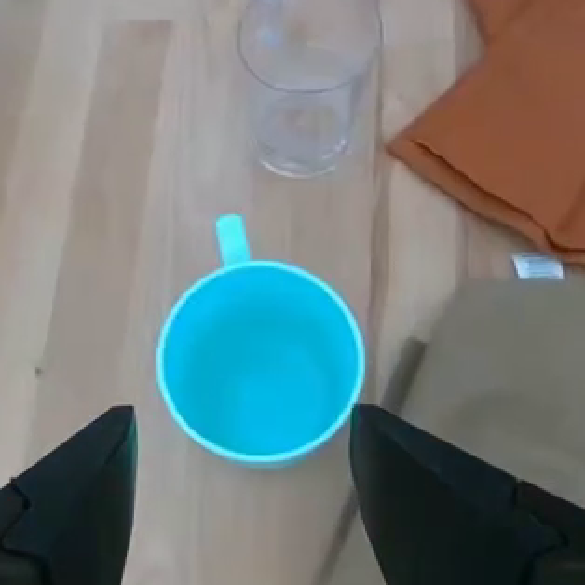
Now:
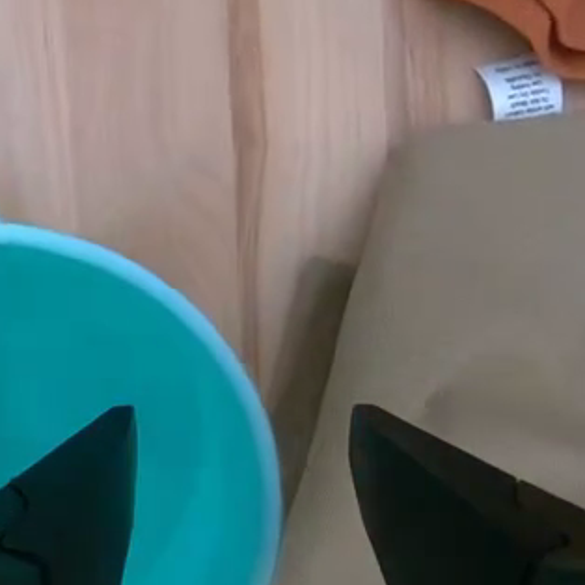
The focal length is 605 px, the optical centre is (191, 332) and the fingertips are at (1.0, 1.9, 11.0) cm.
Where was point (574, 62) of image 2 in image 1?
[565, 253]
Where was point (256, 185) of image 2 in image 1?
[379, 298]
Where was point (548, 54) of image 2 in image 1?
[547, 249]
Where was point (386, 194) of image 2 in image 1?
[449, 307]
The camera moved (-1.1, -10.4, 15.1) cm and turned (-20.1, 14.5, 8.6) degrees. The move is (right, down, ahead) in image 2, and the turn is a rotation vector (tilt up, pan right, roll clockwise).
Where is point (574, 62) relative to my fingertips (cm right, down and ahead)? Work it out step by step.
Match in image 1: (565, 253)
Lens distortion: small
Without the rotation = (565, 253) rotated by (20.1, -14.5, -8.6) degrees = (378, -7)
Parallax in x = 378 − 574 = -196 px
Pixels from centre = 378 − 191 = 187 px
Depth = (focal length × move right − pixels from centre × move ahead) / parallax = (605 × (-1.1) − 187 × 15.1) / (-196) = (-665.5 − 2823.7) / (-196) = -3489.2 / (-196) = 17.8 cm
Right of the camera ≈ 11.5 cm
Down from the camera ≈ -8.1 cm
From the fingertips = (right, down, depth) − fingertips = (11.5, -8.1, 17.8) − (1.0, 1.9, 11.0) = (10.5, -10.0, 6.8) cm
Between the fingers? no
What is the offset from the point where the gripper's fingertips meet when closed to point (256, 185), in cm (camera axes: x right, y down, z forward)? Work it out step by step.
Match in image 1: (379, 298)
Lens distortion: small
Without the rotation = (379, 298) rotated by (20.1, -14.5, -8.6) degrees = (205, 59)
Parallax in y = 59 − 185 = -126 px
Pixels from centre = 59 − 332 = -273 px
Depth = (focal length × move down − pixels from centre × move ahead) / parallax = (605 × (-10.4) − (-273) × 15.1) / (-126) = (-6292 − (-4122.3)) / (-126) = -2169.7 / (-126) = 17.2 cm
Right of the camera = (x − centre x) × depth / focal length = (256 − 191) × 17.2 / 605 = 1.8 cm
Down from the camera = (y − centre y) × depth / focal length = (185 − 332) × 17.2 / 605 = -4.2 cm
From the fingertips = (right, down, depth) − fingertips = (1.8, -4.2, 17.2) − (1.0, 1.9, 11.0) = (0.8, -6.1, 6.2) cm
Between the fingers? no
